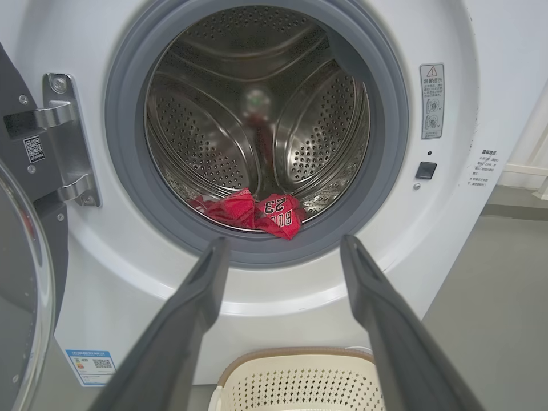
For the spot at pixel x=394, y=327 and the spot at pixel x=203, y=77, whose distance to the camera is larger? Reply in plain English.
The spot at pixel x=203, y=77 is further away.

What's the camera's distance to the spot at pixel x=159, y=107, in metres? Reply in plain English.
Its depth is about 0.652 metres.

What's the depth of the spot at pixel x=298, y=264 in this frame, in metres? Reply in plain English.
The spot at pixel x=298, y=264 sits about 0.416 metres away.

For this image, determine the depth of the spot at pixel x=459, y=277. Report lengths in metres. Reply in plain English.
Depth: 0.923 metres.

How far away from the viewer does the spot at pixel x=383, y=169 sit, in metres? Reply in plain English.
I'd say 0.348 metres.

Find the distance between the spot at pixel x=298, y=264 and the spot at pixel x=383, y=169. Report lengths in metres. Reply in plain English.
~0.183 metres

I want to know how far the spot at pixel x=203, y=77 is from the spot at pixel x=65, y=16. Report lengths in metres. Reply in plain English.
0.391 metres or so.

